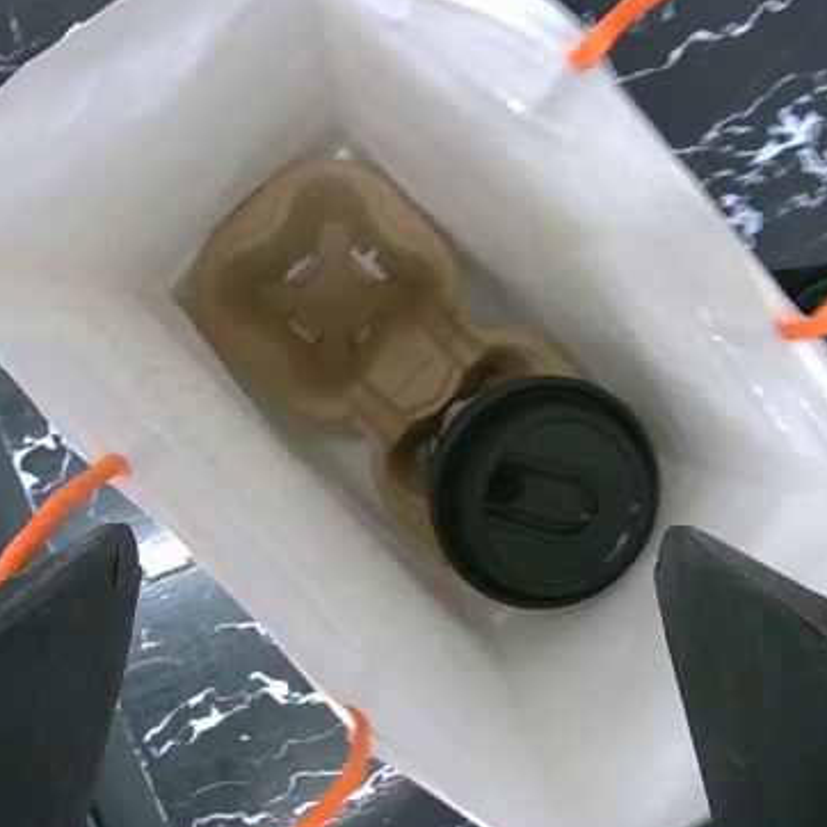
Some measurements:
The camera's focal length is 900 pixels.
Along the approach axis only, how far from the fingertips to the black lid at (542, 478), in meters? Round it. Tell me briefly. Close to 0.11 metres.
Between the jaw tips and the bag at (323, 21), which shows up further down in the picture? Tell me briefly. In the picture, the jaw tips appear further down.
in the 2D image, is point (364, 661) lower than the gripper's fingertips Yes.
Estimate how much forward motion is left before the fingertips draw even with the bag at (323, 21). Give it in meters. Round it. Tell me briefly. Around 0.18 metres to go.
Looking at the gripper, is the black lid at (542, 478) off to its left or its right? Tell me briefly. Right, that's it.
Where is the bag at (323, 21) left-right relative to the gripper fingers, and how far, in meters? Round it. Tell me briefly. Approximately 0.02 metres to the left.
